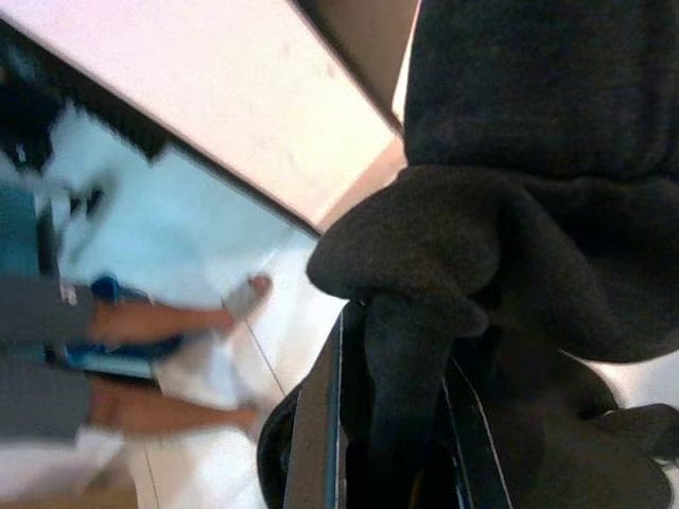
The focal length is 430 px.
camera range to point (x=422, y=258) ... 6.5 centimeters
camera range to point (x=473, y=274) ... 6.7 centimeters
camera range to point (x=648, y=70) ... 8.3 centimeters
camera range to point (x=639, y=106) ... 8.3 centimeters
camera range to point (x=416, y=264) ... 6.5 centimeters
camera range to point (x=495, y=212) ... 7.4 centimeters
